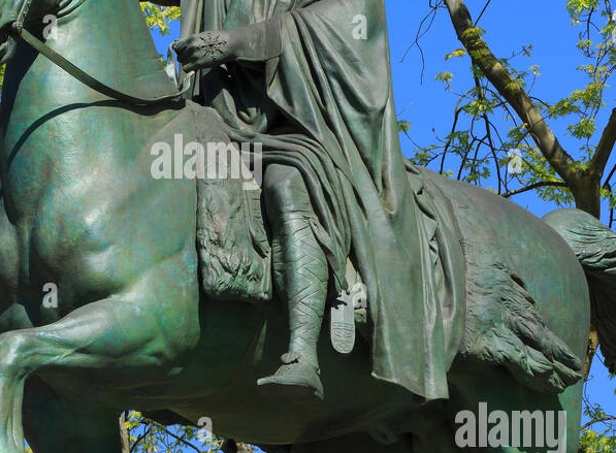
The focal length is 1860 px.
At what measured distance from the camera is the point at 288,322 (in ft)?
21.5

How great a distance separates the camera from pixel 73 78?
21.3ft

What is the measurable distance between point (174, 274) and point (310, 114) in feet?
3.10

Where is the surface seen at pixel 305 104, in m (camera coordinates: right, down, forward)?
(-0.01, -0.46, 7.01)

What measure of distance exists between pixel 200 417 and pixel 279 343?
1.60 feet

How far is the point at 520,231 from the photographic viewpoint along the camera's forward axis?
25.8ft

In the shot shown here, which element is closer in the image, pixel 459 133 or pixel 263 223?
pixel 263 223

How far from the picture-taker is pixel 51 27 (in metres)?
6.52

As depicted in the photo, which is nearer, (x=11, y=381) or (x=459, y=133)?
(x=11, y=381)

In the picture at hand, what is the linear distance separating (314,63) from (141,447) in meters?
8.51

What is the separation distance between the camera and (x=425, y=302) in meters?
7.13

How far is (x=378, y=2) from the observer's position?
7355 millimetres

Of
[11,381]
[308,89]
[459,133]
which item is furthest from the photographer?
[459,133]

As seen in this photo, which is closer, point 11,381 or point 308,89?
point 11,381

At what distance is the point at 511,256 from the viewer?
7.71 m

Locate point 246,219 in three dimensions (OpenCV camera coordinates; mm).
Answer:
(-222, -26, 6662)

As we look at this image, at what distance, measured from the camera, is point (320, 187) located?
22.2 ft

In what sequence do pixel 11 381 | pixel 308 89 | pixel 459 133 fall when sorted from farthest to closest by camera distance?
pixel 459 133 > pixel 308 89 > pixel 11 381

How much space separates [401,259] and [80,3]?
153cm

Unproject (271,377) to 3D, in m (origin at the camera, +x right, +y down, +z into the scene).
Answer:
(-0.12, 0.51, 6.35)

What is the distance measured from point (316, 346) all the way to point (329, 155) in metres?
0.77

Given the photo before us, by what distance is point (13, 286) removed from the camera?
20.8 ft

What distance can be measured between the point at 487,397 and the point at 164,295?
5.75 feet
